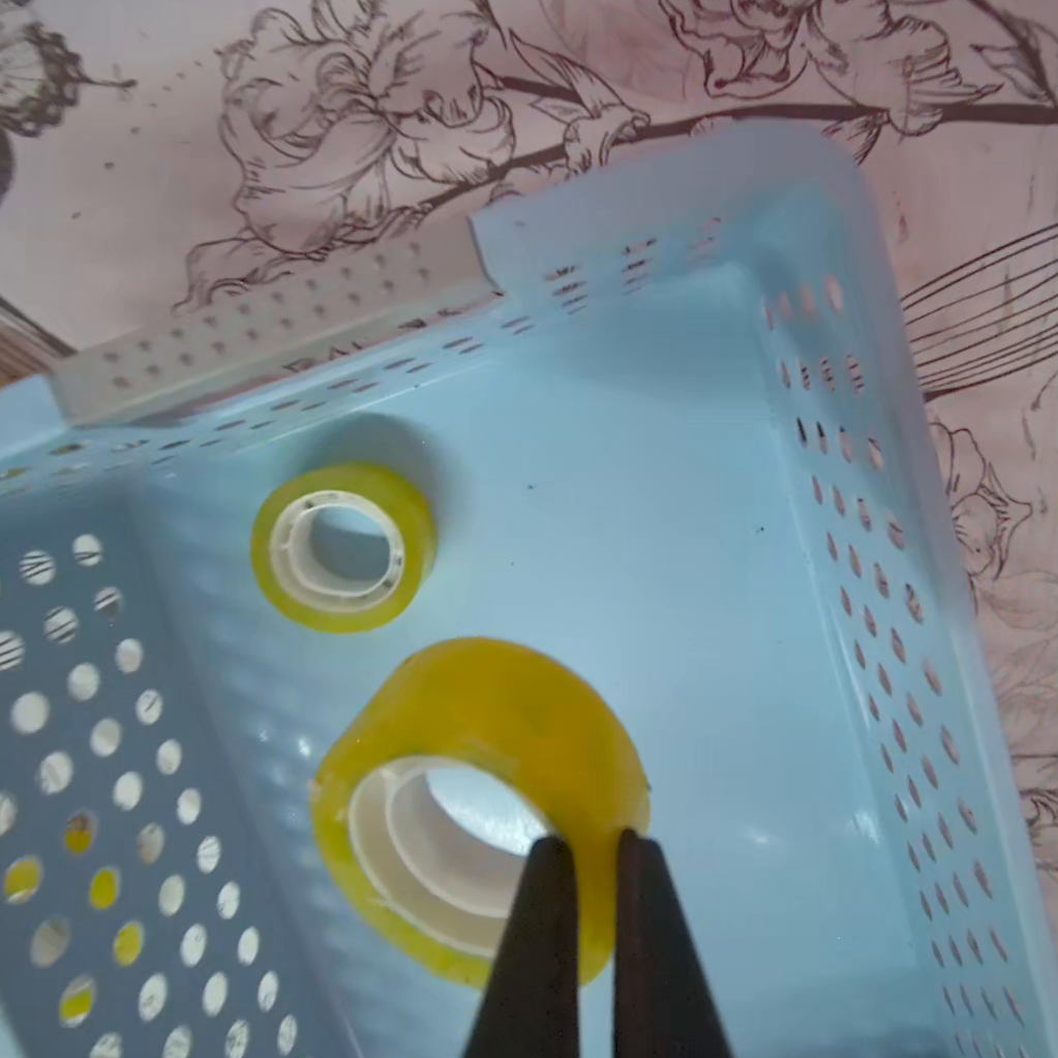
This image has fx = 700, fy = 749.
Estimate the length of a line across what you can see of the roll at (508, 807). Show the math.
True size ~ 4.8 cm
Opposite edges: (396, 946), (599, 696)
Size in the image = sqrt((599 - 396)**2 + (946 - 696)**2) = 322 px
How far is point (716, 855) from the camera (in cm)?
22.4
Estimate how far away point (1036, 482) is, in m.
0.21
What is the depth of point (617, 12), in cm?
19.0
